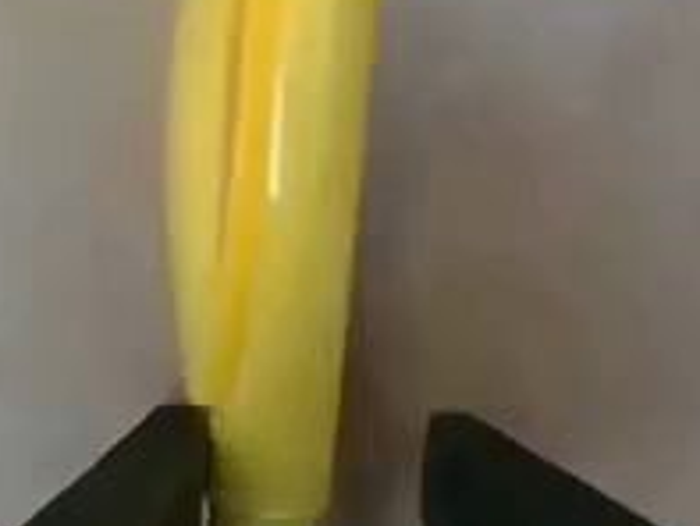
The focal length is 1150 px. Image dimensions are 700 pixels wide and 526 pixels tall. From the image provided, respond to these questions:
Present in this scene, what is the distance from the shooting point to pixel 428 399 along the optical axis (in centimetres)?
10.3

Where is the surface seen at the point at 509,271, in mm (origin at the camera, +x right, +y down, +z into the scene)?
(13, 1, 102)

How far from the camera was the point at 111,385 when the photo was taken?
0.095m

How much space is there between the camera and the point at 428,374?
10.2cm

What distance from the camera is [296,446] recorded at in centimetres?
9.5

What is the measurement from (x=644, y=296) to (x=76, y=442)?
51 millimetres

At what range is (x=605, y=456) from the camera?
0.108 m

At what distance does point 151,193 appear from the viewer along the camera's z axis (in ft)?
0.303

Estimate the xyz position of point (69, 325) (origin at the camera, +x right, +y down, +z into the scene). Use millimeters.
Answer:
(-23, 5, 93)

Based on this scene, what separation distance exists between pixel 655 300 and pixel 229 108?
0.042 m

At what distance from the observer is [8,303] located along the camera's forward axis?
9.2 cm

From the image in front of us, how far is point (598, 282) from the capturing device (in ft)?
0.340

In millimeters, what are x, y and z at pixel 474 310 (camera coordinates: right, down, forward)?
(10, 4, 102)

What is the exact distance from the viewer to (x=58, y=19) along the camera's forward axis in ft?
0.288
